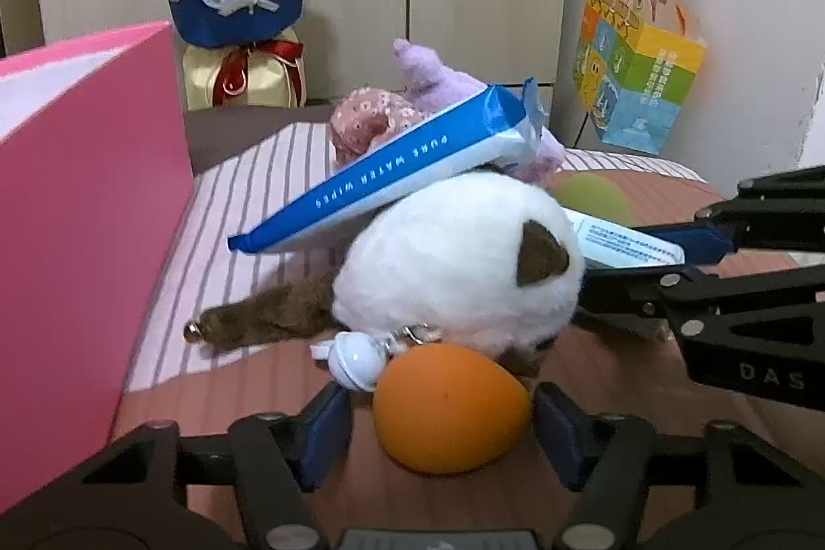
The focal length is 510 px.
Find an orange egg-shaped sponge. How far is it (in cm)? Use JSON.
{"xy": [451, 408], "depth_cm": 13.5}
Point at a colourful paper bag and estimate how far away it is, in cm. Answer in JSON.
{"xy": [638, 86], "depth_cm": 63.5}
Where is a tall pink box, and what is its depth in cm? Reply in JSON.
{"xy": [26, 262], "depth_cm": 10.5}
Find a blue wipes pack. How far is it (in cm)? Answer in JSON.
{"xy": [391, 172], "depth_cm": 16.7}
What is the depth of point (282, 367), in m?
0.18
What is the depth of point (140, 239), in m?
0.20
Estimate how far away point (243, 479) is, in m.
0.07
